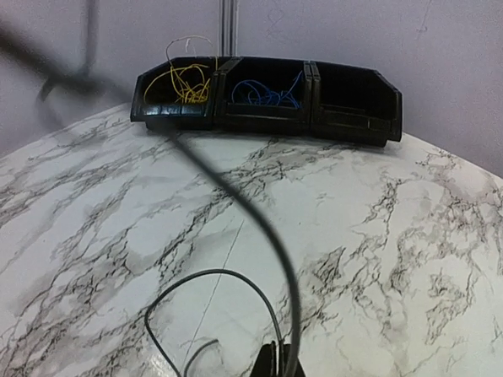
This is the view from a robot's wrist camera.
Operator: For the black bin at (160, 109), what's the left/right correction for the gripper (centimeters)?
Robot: Looks like 15.4 cm left.
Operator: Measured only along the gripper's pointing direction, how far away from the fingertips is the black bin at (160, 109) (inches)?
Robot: Something like 12.0 in.
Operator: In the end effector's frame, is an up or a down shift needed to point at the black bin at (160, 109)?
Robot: Go up.
